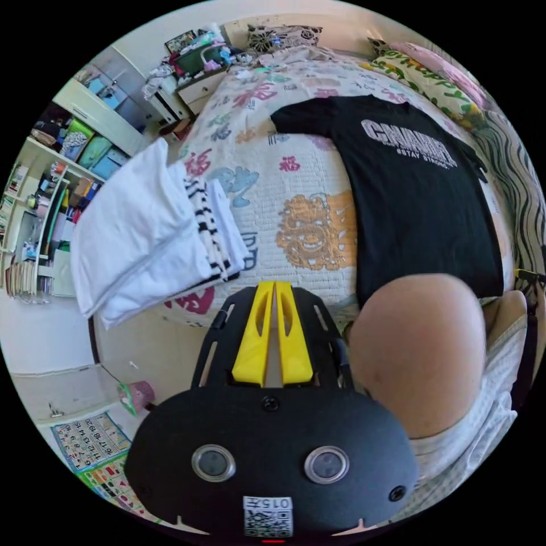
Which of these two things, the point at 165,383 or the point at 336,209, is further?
the point at 165,383

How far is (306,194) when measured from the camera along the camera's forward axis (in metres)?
0.29

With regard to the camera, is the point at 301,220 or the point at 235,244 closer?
the point at 235,244

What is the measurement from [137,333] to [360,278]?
1.57m

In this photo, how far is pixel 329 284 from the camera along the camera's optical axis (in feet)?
0.86

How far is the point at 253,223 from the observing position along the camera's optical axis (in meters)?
0.31

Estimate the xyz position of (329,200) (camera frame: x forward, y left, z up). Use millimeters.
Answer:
(286, -104, 155)

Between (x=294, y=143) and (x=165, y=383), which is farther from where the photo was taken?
(x=165, y=383)

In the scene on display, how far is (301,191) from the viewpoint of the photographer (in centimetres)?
29.5

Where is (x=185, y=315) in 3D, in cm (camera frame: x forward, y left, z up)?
(33.7, 21.8, -8.9)

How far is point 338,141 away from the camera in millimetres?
278

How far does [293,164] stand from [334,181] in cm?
10.0

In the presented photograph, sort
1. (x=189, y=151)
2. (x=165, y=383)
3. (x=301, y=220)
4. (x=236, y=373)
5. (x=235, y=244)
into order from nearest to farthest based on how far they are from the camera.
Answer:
(x=236, y=373)
(x=235, y=244)
(x=301, y=220)
(x=189, y=151)
(x=165, y=383)

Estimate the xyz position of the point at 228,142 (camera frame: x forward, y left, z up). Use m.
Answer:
(0.344, 0.137, 0.388)

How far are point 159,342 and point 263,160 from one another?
50.93 inches

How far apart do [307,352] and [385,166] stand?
418 mm

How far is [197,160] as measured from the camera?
0.36 meters

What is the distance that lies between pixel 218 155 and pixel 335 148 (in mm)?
311

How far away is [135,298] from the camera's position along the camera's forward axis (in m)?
0.17

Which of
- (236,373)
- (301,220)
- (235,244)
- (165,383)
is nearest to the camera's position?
(236,373)

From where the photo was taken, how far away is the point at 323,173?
0.960 ft

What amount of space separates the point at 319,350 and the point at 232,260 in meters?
0.19

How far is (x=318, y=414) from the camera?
41 millimetres
